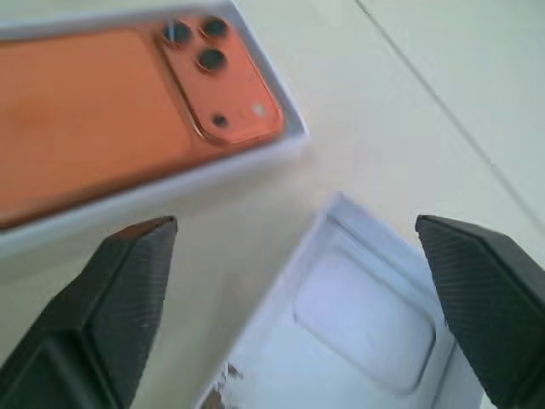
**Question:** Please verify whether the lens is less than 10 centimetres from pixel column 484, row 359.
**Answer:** yes

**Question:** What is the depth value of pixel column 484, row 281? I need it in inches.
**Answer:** 2.7 inches

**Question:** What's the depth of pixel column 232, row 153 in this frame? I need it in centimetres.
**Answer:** 15.9 centimetres

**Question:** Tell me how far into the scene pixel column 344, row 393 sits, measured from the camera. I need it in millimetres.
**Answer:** 142 millimetres

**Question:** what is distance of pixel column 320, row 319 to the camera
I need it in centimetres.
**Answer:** 15.1 centimetres

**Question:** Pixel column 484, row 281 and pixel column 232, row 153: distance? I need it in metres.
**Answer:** 0.116 metres

